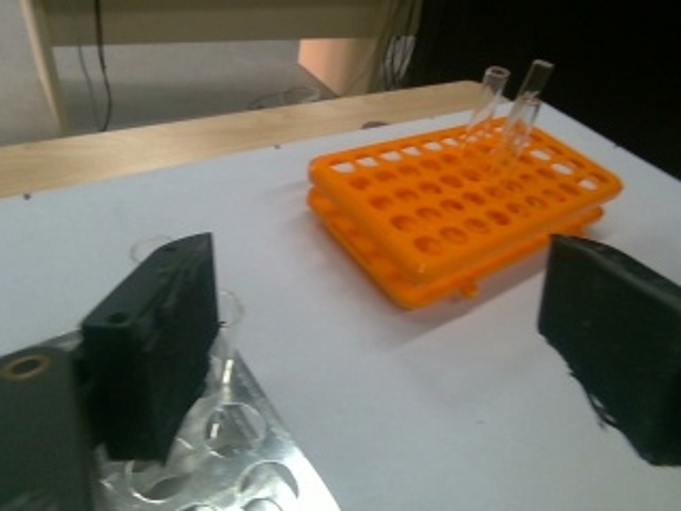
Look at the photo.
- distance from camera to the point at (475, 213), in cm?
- roughly 30.9 cm
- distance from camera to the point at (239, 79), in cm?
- roughly 204.7 cm
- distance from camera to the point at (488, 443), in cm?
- roughly 24.3 cm
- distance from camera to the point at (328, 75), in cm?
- roughly 211.0 cm
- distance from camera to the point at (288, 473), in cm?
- roughly 14.3 cm
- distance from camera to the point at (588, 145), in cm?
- roughly 54.4 cm
